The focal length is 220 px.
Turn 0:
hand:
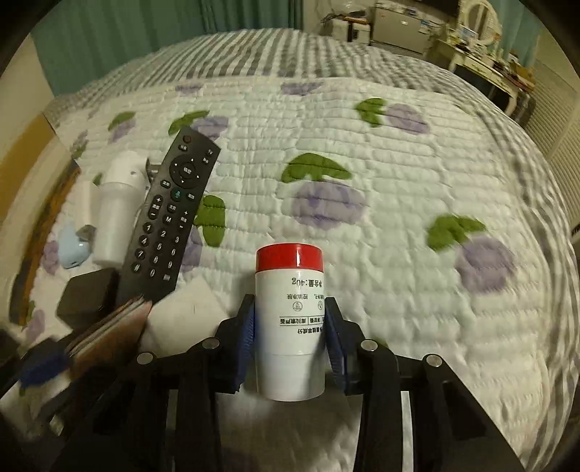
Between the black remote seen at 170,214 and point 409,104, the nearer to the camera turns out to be the black remote seen at 170,214.
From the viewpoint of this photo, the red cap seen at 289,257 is 10.3 cm away.
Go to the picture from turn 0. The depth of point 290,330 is 9.3 cm.
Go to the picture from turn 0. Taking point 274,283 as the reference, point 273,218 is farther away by 4.7 cm.
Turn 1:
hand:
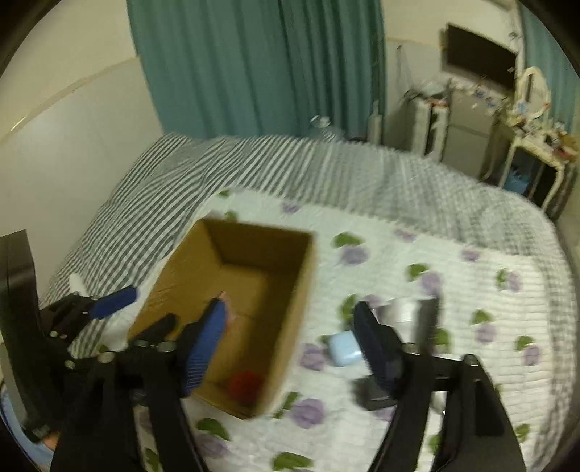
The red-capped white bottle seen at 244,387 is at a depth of 23.5 cm.
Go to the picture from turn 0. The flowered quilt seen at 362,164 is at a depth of 15.5 cm.
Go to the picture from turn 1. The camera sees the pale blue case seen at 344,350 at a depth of 26.9 cm.
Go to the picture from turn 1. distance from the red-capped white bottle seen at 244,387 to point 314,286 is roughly 18.5 cm
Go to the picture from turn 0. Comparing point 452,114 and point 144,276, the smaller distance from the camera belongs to point 144,276.
